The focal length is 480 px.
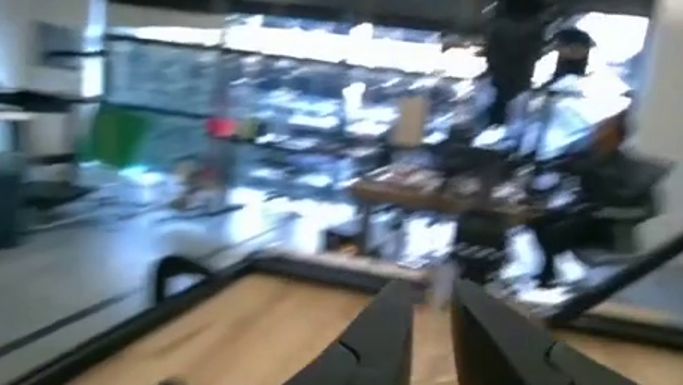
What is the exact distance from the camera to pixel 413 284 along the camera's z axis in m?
0.795

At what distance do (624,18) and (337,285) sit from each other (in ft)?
13.661

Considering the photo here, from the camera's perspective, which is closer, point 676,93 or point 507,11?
point 507,11

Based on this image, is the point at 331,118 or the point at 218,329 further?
the point at 331,118

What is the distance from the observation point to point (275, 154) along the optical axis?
14.515 ft

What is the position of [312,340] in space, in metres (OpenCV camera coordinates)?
(-0.035, 0.184, 0.597)

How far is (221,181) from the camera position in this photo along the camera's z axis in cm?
450.6

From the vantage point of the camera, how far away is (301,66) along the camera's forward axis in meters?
4.364

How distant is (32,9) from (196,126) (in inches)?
54.99

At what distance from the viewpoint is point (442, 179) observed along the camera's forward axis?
87.09 inches

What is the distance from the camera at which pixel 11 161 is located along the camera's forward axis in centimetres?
334.7

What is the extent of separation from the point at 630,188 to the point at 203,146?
137.43 inches

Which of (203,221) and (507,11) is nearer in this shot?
(507,11)

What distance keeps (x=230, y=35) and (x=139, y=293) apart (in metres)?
2.564

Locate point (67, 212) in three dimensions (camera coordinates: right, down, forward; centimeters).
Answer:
(-216.1, 16.8, 404.1)

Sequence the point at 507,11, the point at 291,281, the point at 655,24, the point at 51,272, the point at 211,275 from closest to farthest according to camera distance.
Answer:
the point at 507,11
the point at 211,275
the point at 291,281
the point at 51,272
the point at 655,24

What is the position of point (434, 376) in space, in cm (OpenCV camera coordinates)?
(10.6, 21.0, 53.3)

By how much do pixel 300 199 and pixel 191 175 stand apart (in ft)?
3.354

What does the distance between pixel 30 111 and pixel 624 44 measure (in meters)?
4.573

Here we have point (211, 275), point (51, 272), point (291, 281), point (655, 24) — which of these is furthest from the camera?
point (655, 24)

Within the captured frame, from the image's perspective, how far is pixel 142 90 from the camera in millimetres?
4587

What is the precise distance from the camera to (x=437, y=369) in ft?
1.803

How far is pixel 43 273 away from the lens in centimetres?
291.7
